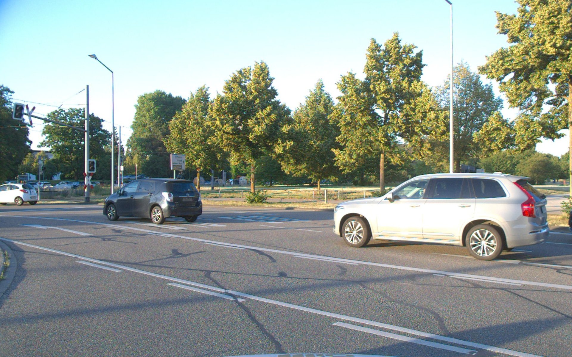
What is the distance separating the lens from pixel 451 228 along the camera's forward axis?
406 inches

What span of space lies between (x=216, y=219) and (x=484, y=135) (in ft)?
40.0

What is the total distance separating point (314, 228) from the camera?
16.2m

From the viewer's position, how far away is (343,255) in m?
10.2

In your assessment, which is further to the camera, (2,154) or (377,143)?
(2,154)

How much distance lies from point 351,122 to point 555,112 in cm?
1007

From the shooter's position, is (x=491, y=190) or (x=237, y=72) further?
(x=237, y=72)

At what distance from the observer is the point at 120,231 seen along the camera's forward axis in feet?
47.9

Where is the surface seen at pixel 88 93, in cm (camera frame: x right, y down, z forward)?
(-1561, -603, 3720)

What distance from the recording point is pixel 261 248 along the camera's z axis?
11.0m

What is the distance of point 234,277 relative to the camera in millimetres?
7746

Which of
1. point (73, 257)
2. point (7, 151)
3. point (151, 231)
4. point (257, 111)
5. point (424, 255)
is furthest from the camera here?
point (7, 151)

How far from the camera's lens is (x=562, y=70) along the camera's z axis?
18017 millimetres

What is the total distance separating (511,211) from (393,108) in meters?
16.1

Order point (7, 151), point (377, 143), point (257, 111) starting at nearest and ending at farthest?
point (377, 143)
point (257, 111)
point (7, 151)

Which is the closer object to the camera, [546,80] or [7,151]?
[546,80]

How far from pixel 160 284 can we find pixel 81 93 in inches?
1350

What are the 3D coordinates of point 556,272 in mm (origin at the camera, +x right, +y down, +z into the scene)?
(4723, 1646, 8560)

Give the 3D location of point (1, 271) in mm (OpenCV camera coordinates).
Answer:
(-4628, 1470, 7699)

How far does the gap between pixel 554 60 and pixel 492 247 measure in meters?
11.9

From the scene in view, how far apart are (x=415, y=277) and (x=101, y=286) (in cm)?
492

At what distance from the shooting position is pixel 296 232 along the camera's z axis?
14.9 metres

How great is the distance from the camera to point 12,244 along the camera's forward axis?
37.8 ft
